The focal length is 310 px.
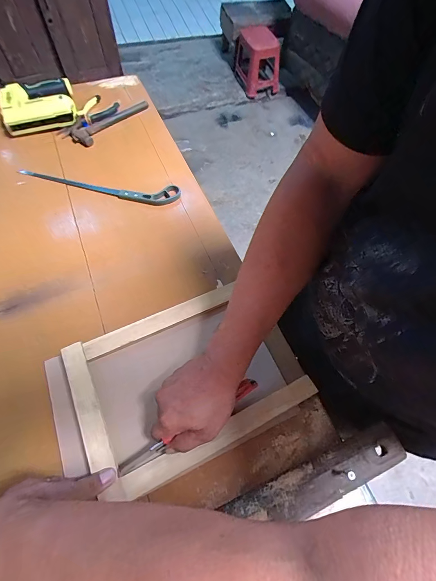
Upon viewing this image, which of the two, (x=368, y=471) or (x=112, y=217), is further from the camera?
(x=112, y=217)

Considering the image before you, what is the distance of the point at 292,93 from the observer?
2.08m

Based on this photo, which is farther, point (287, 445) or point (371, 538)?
point (287, 445)

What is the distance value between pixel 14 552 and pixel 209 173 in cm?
178.8

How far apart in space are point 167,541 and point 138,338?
1.056ft

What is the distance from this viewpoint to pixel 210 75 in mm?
2187

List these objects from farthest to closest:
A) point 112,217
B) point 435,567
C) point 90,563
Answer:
point 112,217, point 90,563, point 435,567

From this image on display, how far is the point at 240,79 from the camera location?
2.19 meters

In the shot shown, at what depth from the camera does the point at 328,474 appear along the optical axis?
14.92 inches

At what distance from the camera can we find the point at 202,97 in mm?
2099

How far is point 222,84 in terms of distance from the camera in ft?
7.13

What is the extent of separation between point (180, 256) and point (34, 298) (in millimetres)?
239

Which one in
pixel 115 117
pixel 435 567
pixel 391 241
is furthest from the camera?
pixel 115 117

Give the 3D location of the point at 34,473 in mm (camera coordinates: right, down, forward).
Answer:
(-220, 220, 384)

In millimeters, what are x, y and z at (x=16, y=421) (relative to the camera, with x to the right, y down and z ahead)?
(-264, 170, 416)

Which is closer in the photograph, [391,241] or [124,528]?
[124,528]

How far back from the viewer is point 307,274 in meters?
0.34

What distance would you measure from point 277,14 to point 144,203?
2401mm

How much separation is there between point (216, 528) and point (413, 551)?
9.0 cm

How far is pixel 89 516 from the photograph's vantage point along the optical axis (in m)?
0.20

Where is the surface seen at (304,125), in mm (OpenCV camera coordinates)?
(575, -1098, 2007)

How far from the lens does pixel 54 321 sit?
1.578ft

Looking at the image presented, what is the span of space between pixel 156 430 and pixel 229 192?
1537 mm
